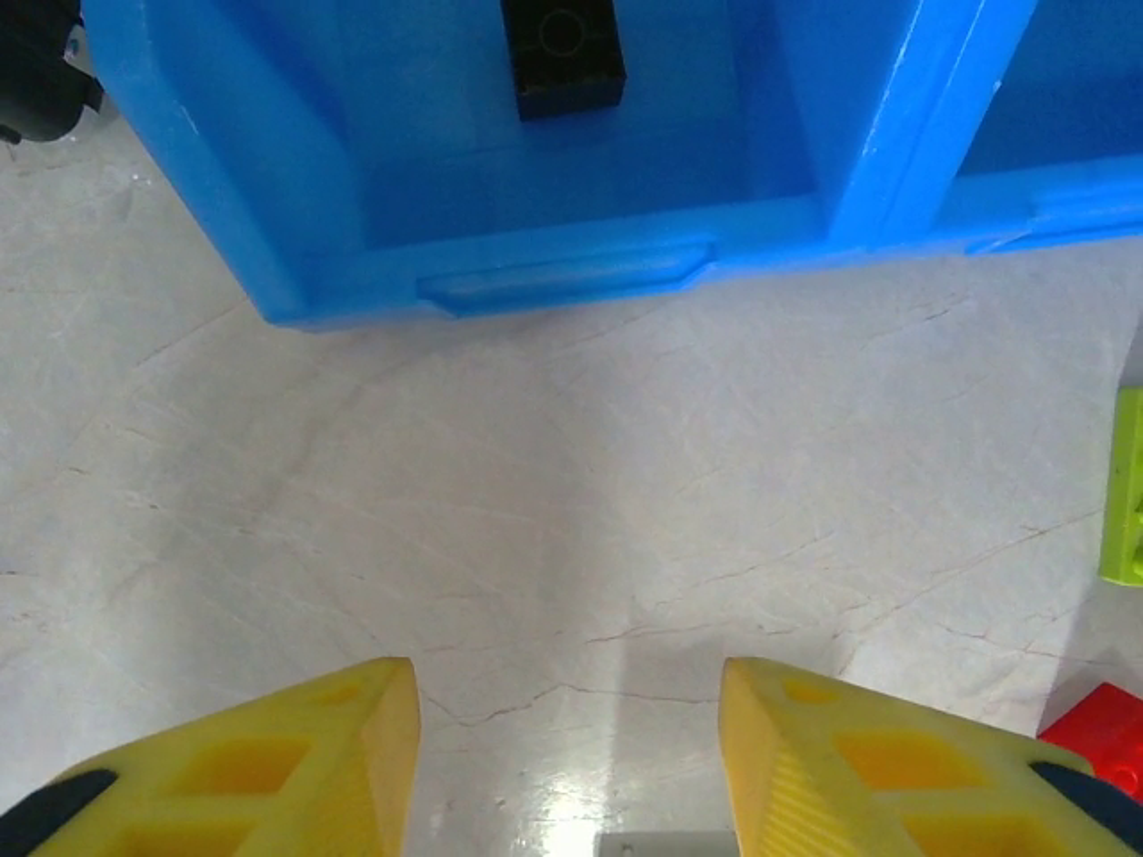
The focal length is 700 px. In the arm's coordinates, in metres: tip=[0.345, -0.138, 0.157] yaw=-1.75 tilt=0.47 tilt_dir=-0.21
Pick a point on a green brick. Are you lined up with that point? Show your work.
Green brick: pixel (1126, 491)
Spot straight below the gripper: (556, 545)
Offset right in the picture: about 0.183 m
Offset up in the picture: about 0.017 m
Picture right, in the arm's axes = (cos(yaw), sin(yaw)) = (cos(-1.75), sin(-1.75)) = (-0.178, -0.984)
Picture up, in the arm's axes = (-sin(yaw), cos(yaw)) = (0.984, -0.178)
Move = offset right * picture right + offset up * picture up = 0.183 * (-0.178, -0.984) + 0.017 * (0.984, -0.178) = (-0.016, -0.183) m
Goal = tip + move = (0.345, -0.138) + (-0.016, -0.183) = (0.329, -0.321) m
Length of the move = sqrt((-0.016)^2 + (-0.183)^2) = 0.184 m
Lined up (within 0.02 m)? 0.184 >= 0.02, so no
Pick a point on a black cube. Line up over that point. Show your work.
Black cube: pixel (563, 54)
Spot straight below the gripper: (556, 545)
Offset right in the picture: about 0.002 m
Offset up in the picture: about 0.146 m
Picture right, in the arm's axes = (cos(yaw), sin(yaw)) = (cos(-1.75), sin(-1.75)) = (-0.178, -0.984)
Picture up, in the arm's axes = (-sin(yaw), cos(yaw)) = (0.984, -0.178)
Move = offset right * picture right + offset up * picture up = 0.002 * (-0.178, -0.984) + 0.146 * (0.984, -0.178) = (0.143, -0.028) m
Goal = tip + move = (0.345, -0.138) + (0.143, -0.028) = (0.488, -0.166) m
Length of the move = sqrt(0.143^2 + (-0.028)^2) = 0.146 m
Already lined up (within 0.02 m)? 0.146 >= 0.02, so no
